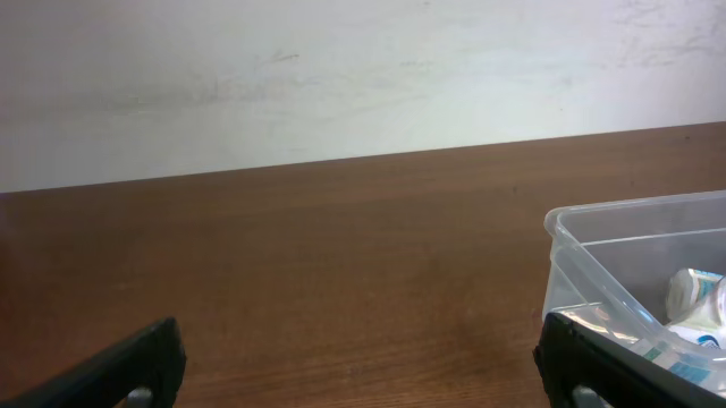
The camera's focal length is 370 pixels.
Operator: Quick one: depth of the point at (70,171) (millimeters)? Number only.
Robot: 586
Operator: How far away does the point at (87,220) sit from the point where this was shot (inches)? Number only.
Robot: 19.6
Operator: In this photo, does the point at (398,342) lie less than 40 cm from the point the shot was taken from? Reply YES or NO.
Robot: YES
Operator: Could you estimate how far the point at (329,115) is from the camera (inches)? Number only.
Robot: 23.1
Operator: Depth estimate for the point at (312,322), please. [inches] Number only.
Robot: 12.6
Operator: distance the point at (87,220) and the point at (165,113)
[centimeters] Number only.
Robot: 18.7
